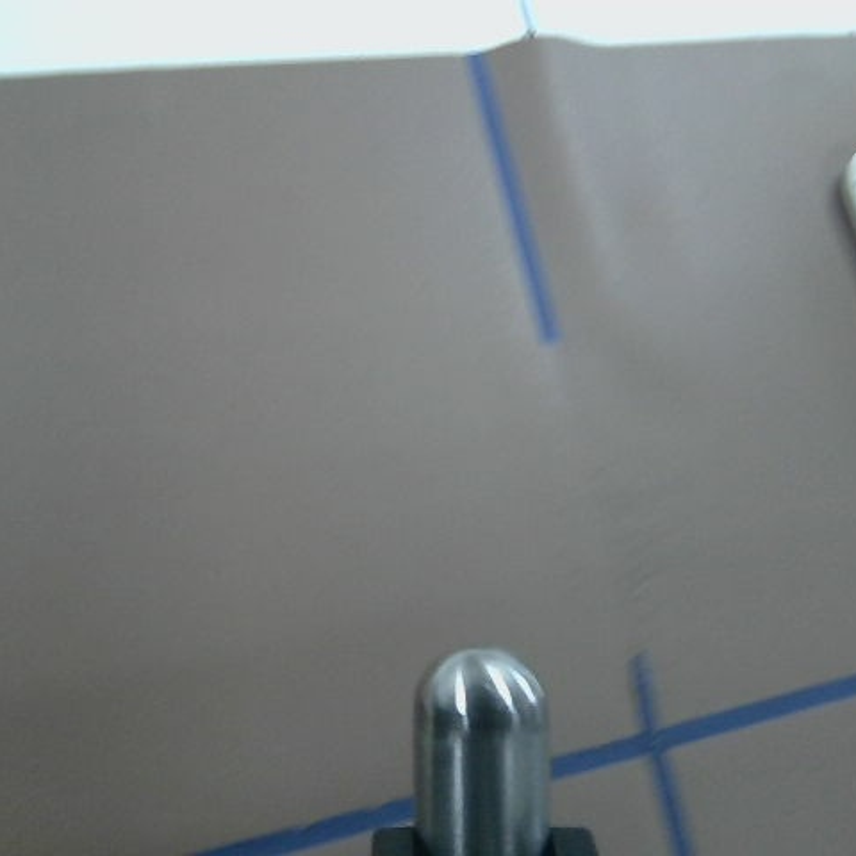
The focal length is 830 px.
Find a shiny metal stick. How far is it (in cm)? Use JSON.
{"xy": [482, 708], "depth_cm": 14.8}
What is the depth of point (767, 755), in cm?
40.0
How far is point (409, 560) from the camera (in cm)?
39.9
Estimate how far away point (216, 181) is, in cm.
44.5
